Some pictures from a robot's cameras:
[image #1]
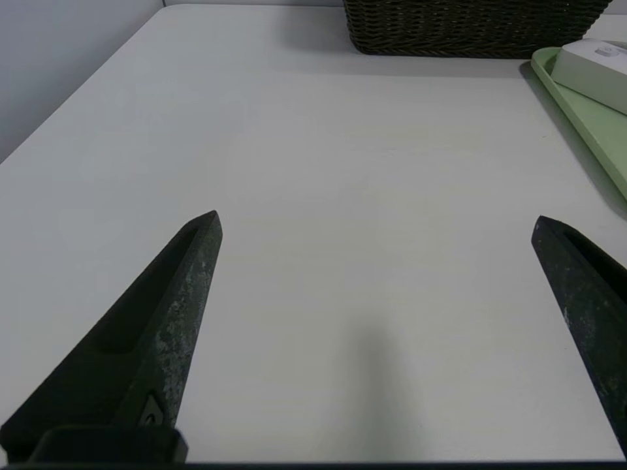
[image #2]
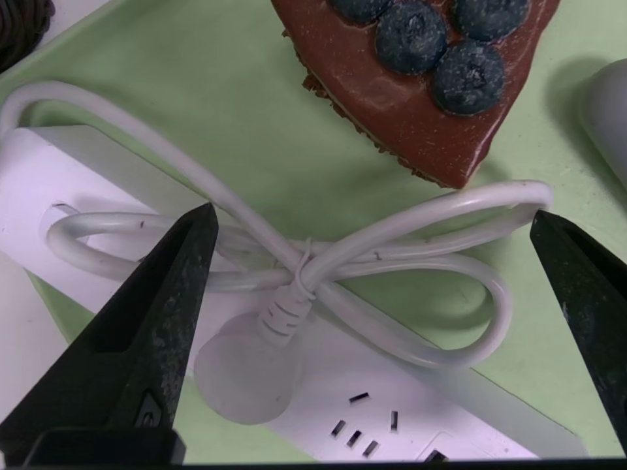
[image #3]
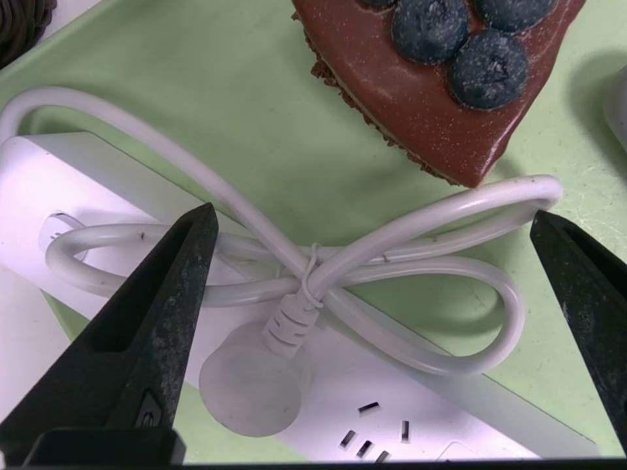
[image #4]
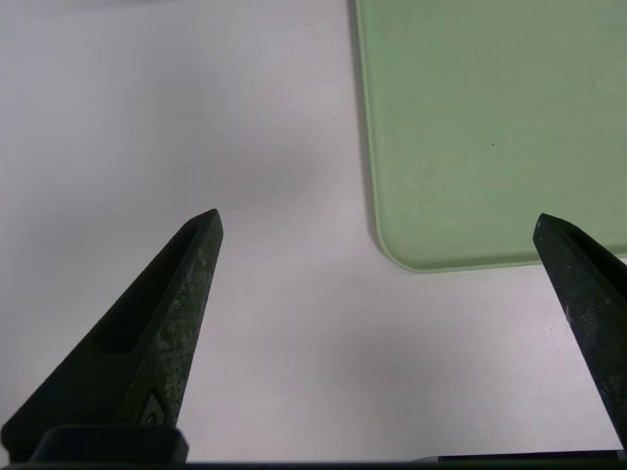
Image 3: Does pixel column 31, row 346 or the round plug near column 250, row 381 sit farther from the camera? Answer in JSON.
{"value": "pixel column 31, row 346"}

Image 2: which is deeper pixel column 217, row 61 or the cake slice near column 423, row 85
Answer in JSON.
{"value": "pixel column 217, row 61"}

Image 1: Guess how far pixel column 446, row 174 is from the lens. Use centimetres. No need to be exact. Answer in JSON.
{"value_cm": 28}

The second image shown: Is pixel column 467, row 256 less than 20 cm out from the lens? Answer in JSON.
{"value": true}

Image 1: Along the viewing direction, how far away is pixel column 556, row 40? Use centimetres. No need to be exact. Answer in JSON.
{"value_cm": 40}

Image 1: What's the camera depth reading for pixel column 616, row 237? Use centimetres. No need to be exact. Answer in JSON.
{"value_cm": 23}

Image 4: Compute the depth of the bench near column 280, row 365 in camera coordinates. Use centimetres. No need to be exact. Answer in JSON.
{"value_cm": 33}

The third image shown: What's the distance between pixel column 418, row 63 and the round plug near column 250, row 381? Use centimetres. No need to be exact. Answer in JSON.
{"value_cm": 9}

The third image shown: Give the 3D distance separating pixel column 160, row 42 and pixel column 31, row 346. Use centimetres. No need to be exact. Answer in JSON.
{"value_cm": 15}

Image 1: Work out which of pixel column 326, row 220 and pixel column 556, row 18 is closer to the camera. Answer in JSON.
{"value": "pixel column 326, row 220"}

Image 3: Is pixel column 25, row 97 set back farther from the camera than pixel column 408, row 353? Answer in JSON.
{"value": true}

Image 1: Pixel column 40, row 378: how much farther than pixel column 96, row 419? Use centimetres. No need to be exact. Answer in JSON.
{"value_cm": 13}

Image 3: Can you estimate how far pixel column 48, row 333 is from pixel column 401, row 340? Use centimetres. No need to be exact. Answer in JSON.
{"value_cm": 17}

